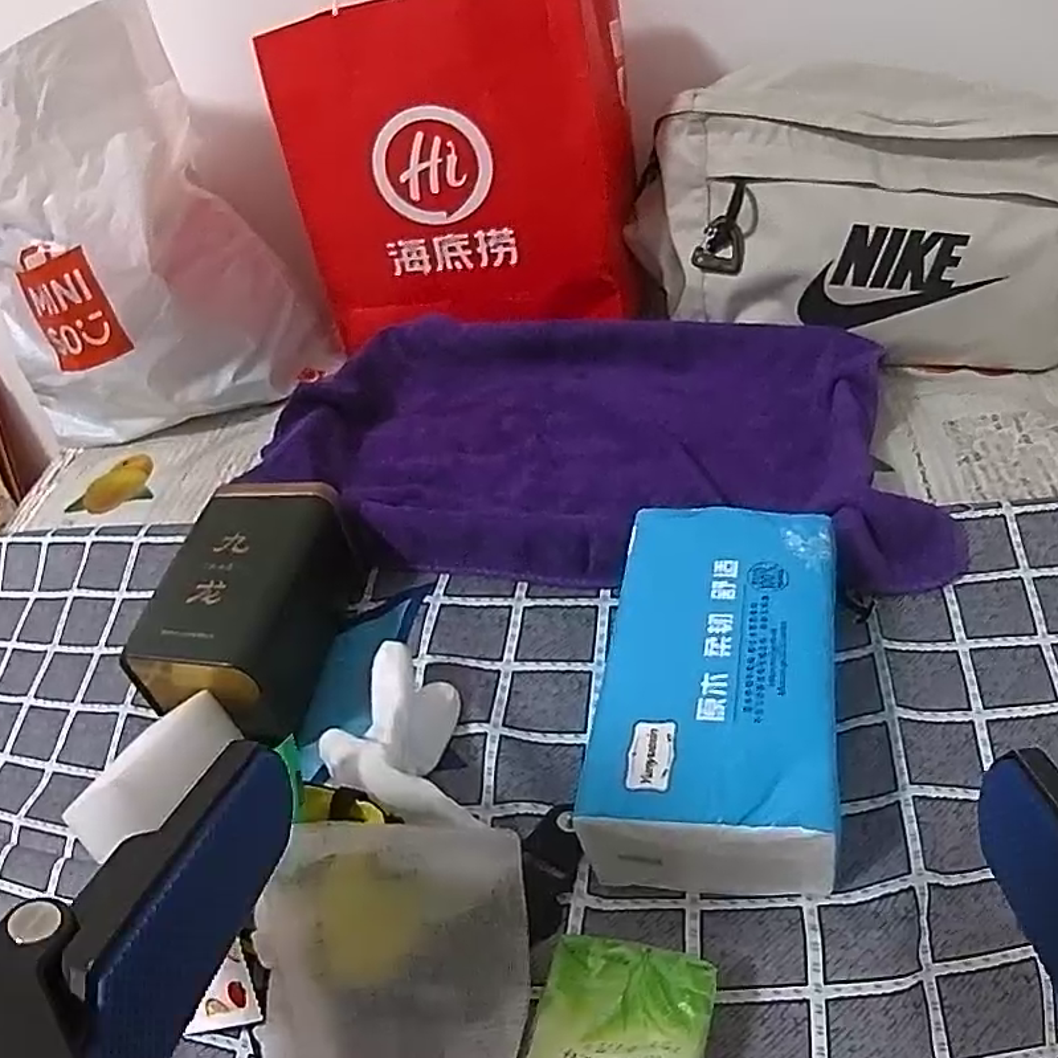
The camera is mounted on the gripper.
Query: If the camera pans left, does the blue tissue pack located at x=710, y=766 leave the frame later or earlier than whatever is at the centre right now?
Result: earlier
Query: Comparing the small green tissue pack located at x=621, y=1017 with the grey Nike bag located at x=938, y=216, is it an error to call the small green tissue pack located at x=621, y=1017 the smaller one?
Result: no
